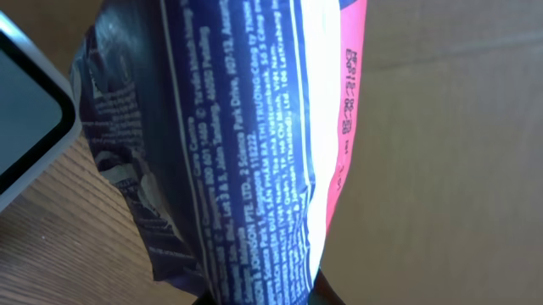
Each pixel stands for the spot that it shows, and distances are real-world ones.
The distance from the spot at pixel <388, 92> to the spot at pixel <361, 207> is 15.0 cm.
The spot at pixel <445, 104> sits 21.6 cm from the camera.
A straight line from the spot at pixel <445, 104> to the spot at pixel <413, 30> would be 7.1 cm long.
